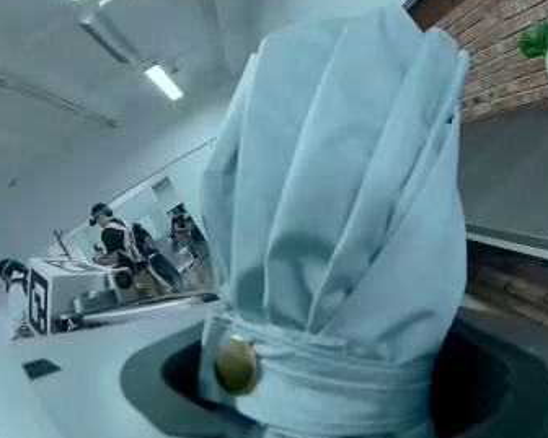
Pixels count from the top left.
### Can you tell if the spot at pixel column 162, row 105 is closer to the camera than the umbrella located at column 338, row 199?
no

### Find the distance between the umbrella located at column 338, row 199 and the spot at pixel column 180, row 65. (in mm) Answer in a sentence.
A straight line from the umbrella located at column 338, row 199 to the spot at pixel column 180, row 65 would be 4403 mm long.

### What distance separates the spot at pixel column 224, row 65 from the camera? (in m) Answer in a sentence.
The distance between the lens and the spot at pixel column 224, row 65 is 4.156 m.

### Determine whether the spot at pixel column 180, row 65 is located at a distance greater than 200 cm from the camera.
yes

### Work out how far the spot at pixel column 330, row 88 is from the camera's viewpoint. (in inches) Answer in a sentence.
The spot at pixel column 330, row 88 lies at roughly 2.9 in from the camera.

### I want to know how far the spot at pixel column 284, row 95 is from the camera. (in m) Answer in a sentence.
The range from the camera to the spot at pixel column 284, row 95 is 0.083 m.

